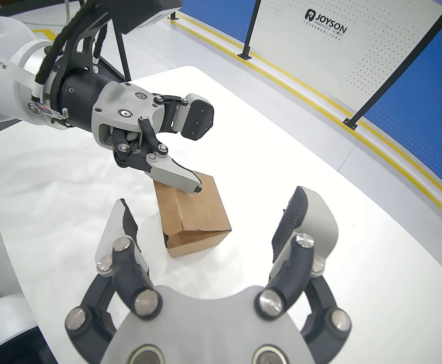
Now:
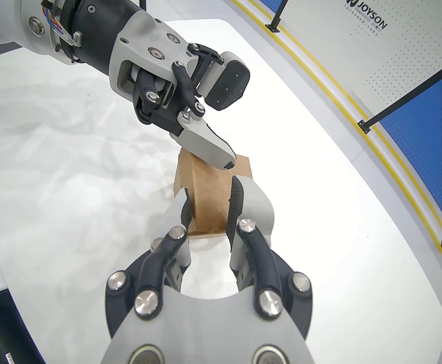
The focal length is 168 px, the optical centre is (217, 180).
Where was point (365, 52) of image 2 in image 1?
[332, 58]
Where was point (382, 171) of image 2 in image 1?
[380, 162]
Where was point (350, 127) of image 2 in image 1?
[336, 127]
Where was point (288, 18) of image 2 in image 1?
[257, 45]
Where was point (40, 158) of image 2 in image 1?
[50, 208]
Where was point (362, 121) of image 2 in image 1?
[346, 119]
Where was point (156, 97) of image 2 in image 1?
[127, 147]
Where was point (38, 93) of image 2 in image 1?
[44, 156]
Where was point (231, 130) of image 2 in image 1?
[208, 155]
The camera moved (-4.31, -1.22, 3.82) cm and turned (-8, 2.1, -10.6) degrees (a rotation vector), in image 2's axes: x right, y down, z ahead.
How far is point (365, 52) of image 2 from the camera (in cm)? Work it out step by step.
In image 1: (332, 58)
Lens distortion: too large to triangulate
Estimated depth ≈ 139.4 cm
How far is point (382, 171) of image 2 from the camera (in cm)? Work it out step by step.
In image 1: (380, 162)
Lens distortion: too large to triangulate
Estimated depth ≈ 146.1 cm
